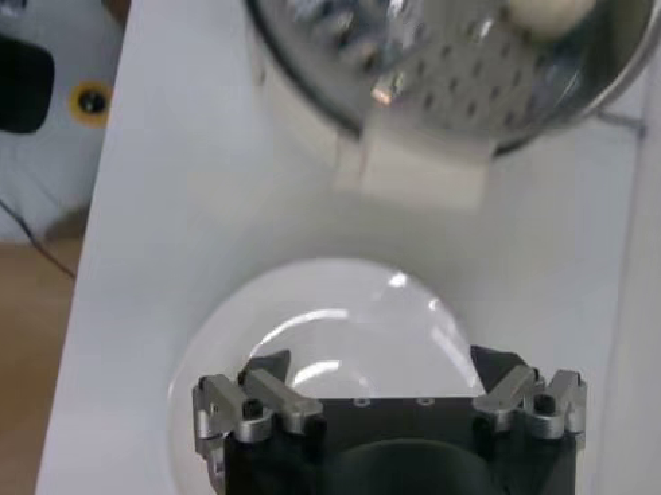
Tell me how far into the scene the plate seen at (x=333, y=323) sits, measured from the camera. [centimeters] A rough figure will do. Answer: 44 centimeters
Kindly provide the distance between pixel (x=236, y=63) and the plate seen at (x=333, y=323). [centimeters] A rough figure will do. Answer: 27 centimeters
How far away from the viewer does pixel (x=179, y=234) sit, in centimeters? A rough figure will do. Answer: 43 centimeters
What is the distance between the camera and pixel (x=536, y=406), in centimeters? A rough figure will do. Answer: 15 centimeters
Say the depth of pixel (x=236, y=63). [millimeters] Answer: 445 millimeters
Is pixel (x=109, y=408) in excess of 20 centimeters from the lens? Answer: Yes
